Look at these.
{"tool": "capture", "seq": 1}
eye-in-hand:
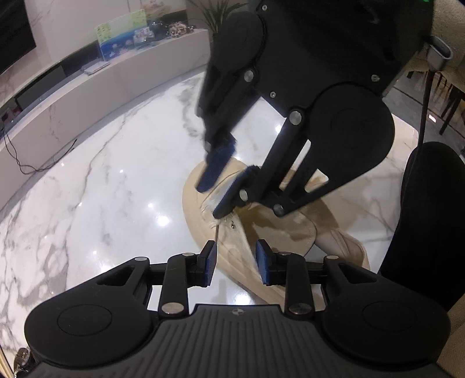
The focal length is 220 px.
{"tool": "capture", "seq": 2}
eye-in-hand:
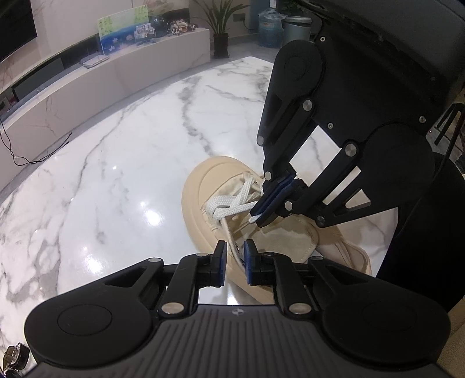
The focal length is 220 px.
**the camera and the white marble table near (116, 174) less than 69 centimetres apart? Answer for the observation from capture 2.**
Yes.

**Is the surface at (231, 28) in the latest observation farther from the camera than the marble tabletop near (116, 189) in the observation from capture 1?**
Yes.

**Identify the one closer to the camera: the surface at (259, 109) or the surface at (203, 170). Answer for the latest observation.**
surface at (203, 170)

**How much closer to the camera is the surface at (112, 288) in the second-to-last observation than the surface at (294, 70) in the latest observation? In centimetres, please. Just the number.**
5.7

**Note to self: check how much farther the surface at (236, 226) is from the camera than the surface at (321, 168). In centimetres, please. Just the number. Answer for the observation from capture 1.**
9.5

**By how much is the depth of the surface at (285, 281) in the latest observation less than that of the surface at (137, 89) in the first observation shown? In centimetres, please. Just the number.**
118.5

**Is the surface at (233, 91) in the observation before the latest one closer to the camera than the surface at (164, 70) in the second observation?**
Yes.

